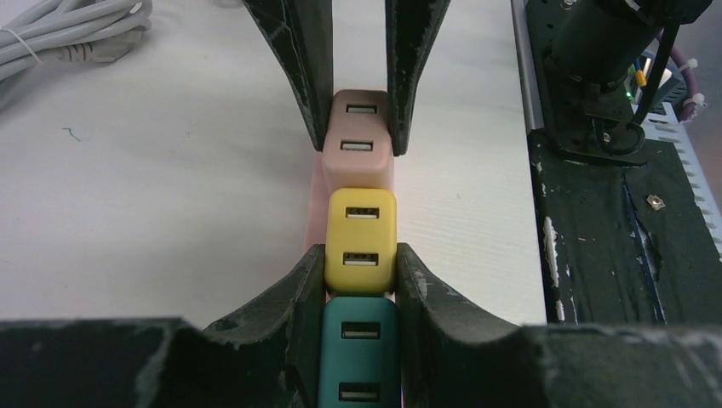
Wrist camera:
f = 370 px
At what distance from the camera does the yellow plug located at (361, 229) appear? A rough figure will do.
Roughly 13 cm.
Tell me how far the end effector's fingertips are from the teal plug located at (360, 358). A rough figure will do.
Distance is 5 cm.
